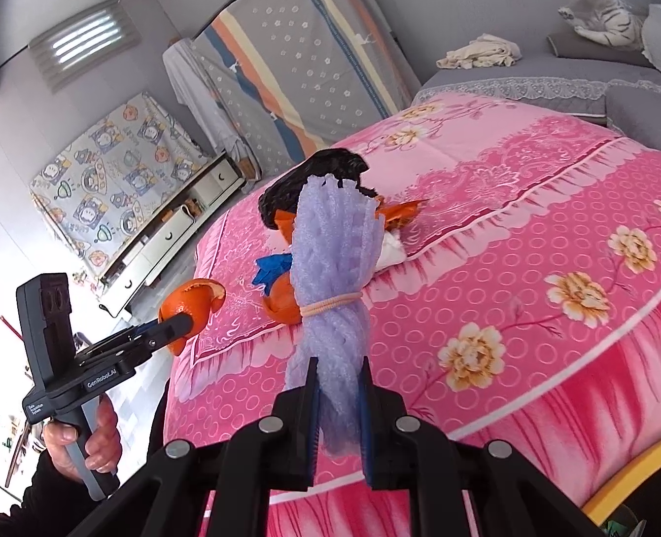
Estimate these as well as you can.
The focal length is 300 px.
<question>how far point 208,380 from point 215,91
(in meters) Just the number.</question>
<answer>2.862</answer>
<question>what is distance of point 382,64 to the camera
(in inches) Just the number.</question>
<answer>62.4</answer>
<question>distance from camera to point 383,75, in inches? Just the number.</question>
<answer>64.5</answer>
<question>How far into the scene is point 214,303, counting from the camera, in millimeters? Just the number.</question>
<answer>256</answer>
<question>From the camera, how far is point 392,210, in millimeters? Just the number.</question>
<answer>284</answer>
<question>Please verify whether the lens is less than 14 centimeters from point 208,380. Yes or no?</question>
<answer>No.</answer>
